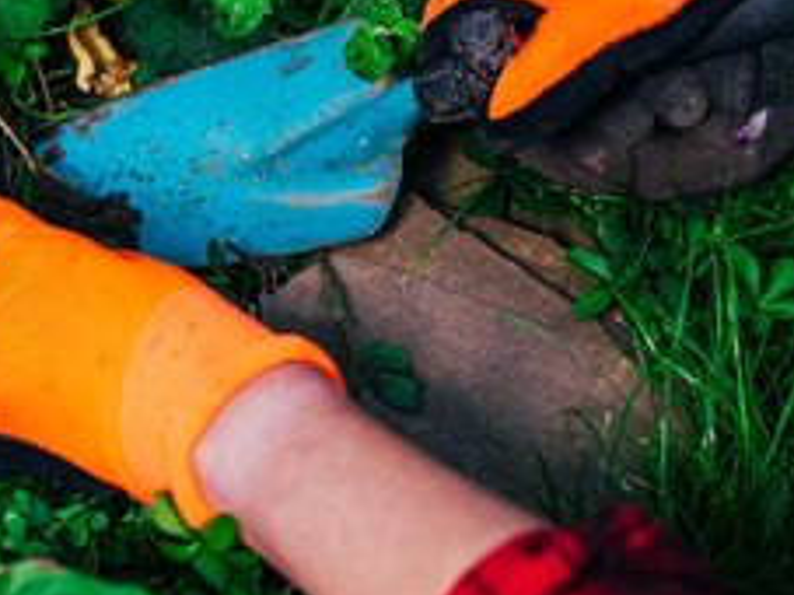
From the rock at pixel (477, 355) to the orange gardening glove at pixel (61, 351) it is 185 mm.
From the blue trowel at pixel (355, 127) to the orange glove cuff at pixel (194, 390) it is 171 mm.
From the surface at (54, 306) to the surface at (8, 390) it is 33 mm.
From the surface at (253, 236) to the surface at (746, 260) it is 186 mm.
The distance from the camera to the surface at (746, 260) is 1222 mm.
